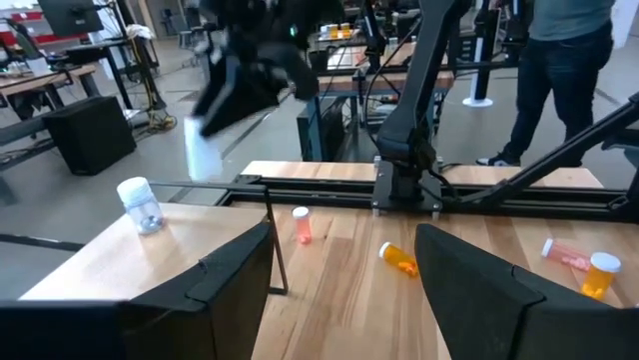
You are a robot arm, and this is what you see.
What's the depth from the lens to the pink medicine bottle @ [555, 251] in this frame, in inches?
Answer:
18.5 inches.
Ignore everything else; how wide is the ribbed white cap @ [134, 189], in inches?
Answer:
1.3 inches.
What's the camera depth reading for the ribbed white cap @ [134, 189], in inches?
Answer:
14.4 inches.
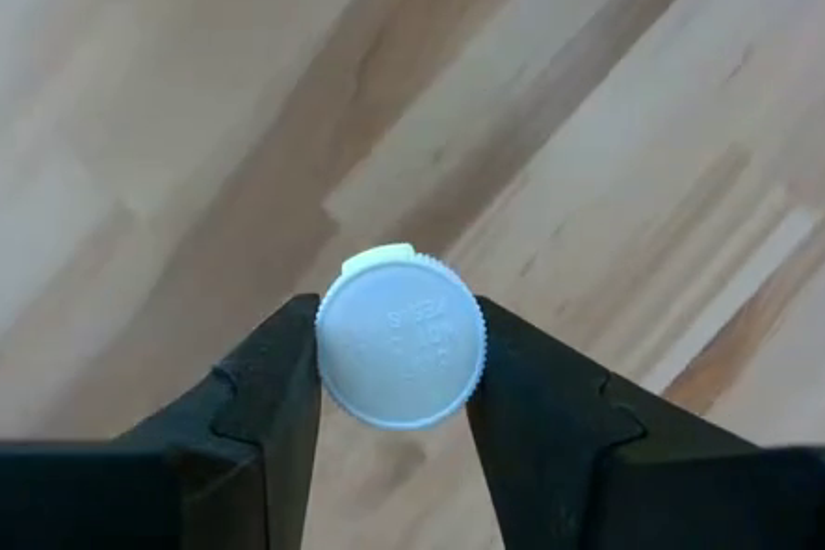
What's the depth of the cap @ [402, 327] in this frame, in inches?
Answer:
3.4 inches.
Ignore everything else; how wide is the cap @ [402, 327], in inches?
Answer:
1.0 inches.
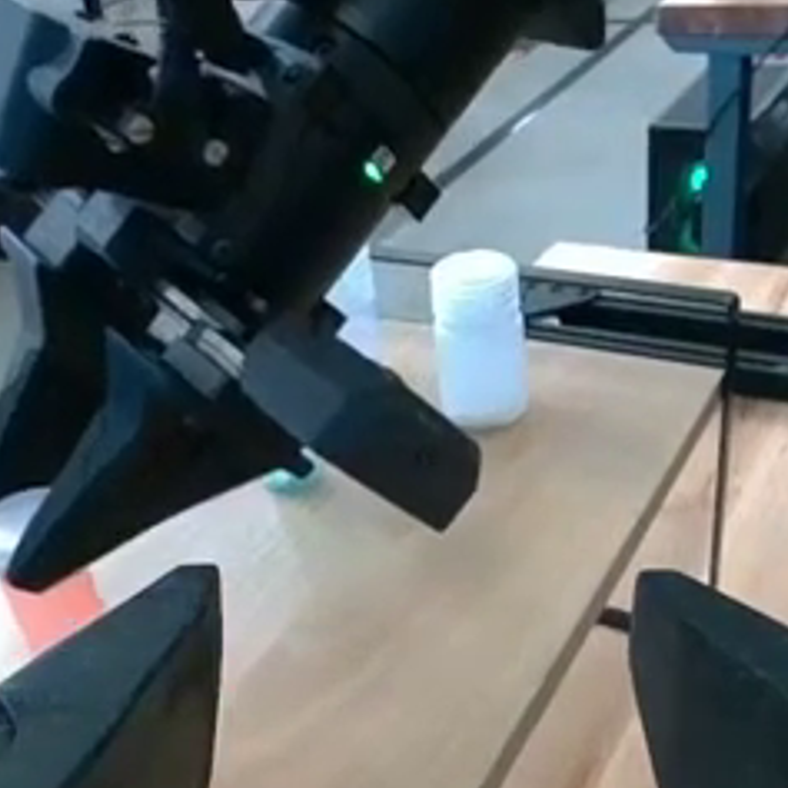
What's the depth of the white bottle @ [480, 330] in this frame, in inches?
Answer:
16.0 inches.
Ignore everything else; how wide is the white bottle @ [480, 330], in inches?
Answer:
1.3 inches.
